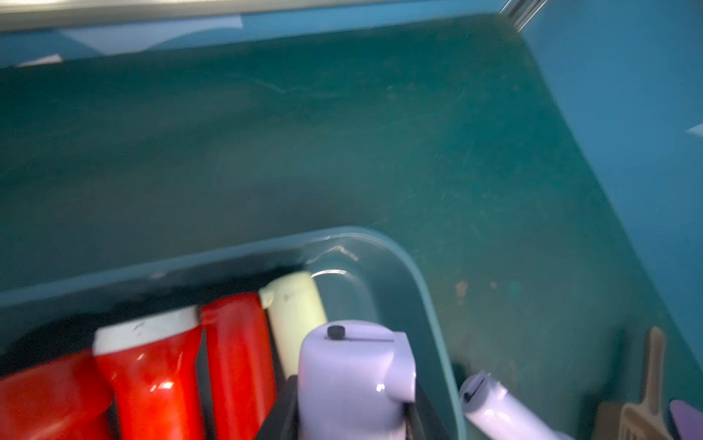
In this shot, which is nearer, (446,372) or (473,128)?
(446,372)

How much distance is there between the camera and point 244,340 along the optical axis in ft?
0.473

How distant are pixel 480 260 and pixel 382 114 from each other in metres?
0.169

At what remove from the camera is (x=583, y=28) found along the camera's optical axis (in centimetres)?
32.7

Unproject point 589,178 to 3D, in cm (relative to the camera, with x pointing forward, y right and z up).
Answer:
(32.9, 32.4, 6.4)

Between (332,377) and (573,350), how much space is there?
0.319 metres

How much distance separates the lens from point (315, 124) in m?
0.224

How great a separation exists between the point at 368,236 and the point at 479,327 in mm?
157

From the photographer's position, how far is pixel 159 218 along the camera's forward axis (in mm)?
173

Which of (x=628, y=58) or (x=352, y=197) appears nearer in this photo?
(x=352, y=197)

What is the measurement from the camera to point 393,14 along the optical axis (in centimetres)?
27.8

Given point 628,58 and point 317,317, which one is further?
point 628,58

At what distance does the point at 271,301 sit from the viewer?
0.159 metres

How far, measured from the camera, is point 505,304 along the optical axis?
0.245 m

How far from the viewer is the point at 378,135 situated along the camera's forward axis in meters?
0.241

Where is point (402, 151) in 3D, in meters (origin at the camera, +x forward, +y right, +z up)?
(0.245, 0.054, 0.073)

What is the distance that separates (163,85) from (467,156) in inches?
11.32
